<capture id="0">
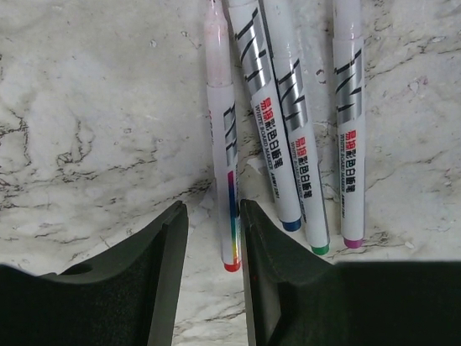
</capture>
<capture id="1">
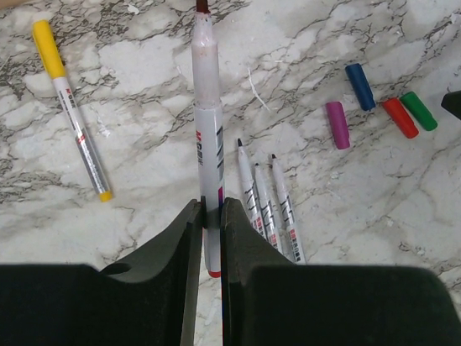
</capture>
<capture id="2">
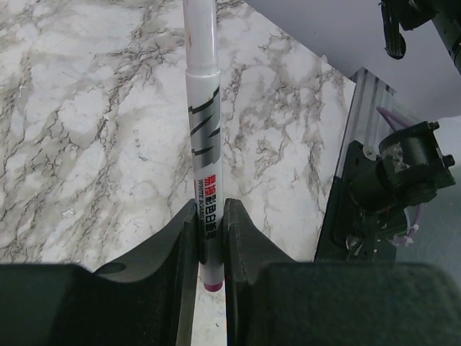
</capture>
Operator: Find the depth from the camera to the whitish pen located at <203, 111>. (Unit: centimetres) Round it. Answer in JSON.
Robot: {"value_cm": 9}
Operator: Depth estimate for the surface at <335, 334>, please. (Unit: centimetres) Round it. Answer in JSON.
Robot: {"value_cm": 3}
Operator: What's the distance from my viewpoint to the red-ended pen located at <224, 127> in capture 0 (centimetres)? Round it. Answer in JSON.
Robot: {"value_cm": 13}
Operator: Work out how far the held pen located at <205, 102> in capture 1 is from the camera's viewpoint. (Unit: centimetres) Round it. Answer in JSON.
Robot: {"value_cm": 11}
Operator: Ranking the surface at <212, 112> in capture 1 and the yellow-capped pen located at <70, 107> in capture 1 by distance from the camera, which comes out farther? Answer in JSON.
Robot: {"value": "yellow-capped pen located at <70, 107> in capture 1"}
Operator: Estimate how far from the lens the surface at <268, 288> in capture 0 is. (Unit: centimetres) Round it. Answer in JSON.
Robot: {"value_cm": 6}
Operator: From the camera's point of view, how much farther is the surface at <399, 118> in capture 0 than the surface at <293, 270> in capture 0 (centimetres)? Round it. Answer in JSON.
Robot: {"value_cm": 6}
